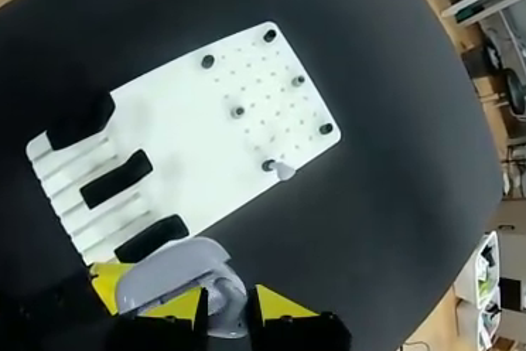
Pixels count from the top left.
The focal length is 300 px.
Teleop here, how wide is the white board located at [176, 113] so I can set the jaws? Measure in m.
roughly 0.158 meters

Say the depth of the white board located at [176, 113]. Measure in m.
Close to 0.274 meters.

